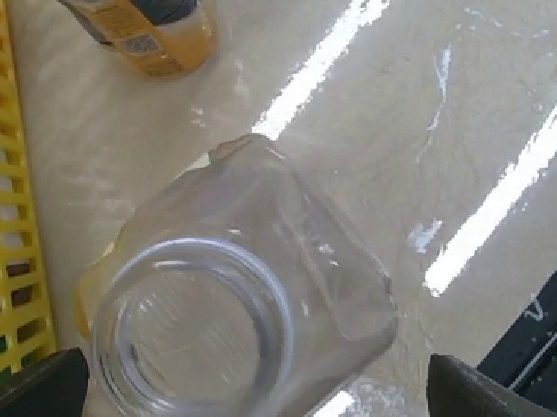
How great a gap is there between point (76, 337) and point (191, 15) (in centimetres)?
18.9

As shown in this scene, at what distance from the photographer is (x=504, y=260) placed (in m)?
0.325

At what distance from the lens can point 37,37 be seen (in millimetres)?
345

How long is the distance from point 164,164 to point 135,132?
0.024 m

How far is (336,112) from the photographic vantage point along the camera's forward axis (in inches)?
13.11

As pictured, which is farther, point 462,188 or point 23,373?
point 462,188

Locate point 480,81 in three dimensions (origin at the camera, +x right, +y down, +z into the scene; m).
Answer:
(0.110, -0.069, 0.328)

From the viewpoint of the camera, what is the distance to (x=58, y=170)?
1.123 feet

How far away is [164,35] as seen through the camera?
278mm

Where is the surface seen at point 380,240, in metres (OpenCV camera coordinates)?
(0.057, 0.018, 0.330)

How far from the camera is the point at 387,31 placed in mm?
332

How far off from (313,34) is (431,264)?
0.143m

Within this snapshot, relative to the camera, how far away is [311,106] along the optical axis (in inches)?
13.15

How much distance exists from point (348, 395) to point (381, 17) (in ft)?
0.692

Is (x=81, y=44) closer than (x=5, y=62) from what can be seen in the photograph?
No

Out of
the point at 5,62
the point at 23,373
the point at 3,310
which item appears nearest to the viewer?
the point at 23,373

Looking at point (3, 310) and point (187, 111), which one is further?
point (187, 111)

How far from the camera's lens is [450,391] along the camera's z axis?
0.405 ft

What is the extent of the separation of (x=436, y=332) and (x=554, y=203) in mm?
96

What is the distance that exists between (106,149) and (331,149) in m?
0.127

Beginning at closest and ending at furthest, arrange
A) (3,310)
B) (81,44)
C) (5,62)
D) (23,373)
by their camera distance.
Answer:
(23,373), (3,310), (5,62), (81,44)

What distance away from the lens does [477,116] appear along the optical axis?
1.076 feet

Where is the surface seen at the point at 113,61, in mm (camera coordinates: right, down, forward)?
(-93, -82, 341)
